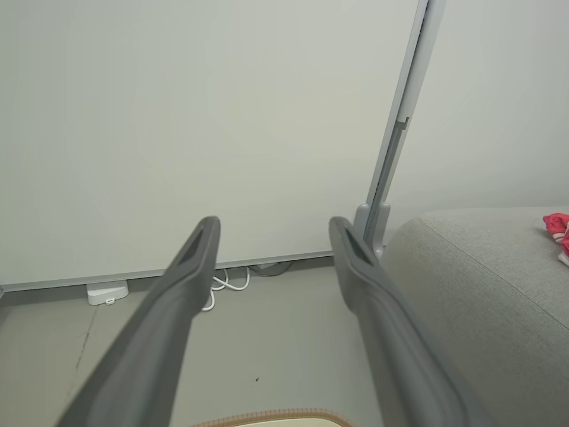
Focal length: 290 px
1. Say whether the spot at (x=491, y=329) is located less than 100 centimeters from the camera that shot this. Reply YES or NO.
YES
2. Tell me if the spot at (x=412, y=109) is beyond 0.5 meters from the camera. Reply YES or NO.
YES
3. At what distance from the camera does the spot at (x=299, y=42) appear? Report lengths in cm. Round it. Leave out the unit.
59
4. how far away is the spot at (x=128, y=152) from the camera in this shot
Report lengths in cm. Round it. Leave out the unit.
58
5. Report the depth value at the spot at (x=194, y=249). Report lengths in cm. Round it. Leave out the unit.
9
